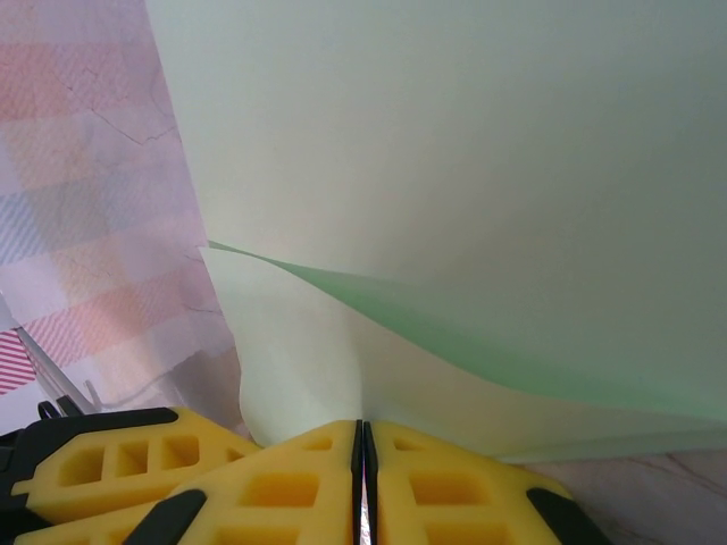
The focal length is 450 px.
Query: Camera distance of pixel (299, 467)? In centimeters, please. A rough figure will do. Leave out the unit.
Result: 7
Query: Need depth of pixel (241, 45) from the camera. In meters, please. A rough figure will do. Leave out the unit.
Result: 0.08
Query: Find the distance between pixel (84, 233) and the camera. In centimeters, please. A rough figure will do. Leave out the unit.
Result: 19
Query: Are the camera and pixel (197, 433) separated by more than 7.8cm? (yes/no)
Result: yes
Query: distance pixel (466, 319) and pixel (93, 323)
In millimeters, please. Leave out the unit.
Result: 245
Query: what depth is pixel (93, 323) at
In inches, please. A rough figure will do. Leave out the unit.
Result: 10
